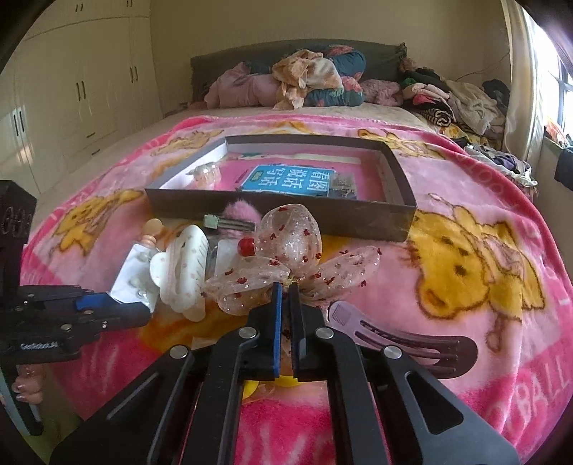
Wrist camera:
the depth at the spot at pixel (251, 404) (cm)?
=> 9.9 cm
Range to the blue card near (290, 179) (cm)?
=> 29.0 cm
Distance of the sheer spotted bow near (287, 250) from the lens (cm)?
=> 13.9 cm
In three-dimensional space, how far apart are the spot at pixel (251, 404) and the open dark tray near (401, 179) (cm)?
=> 25.2 cm
How much further from the camera does the open dark tray near (401, 179) appear to be than the purple hair comb near (401, 340) (cm)?
=> 10.7 cm
Is the spot at pixel (131, 252) or is the spot at pixel (174, 217) the farther one from the camera?
=> The spot at pixel (174, 217)
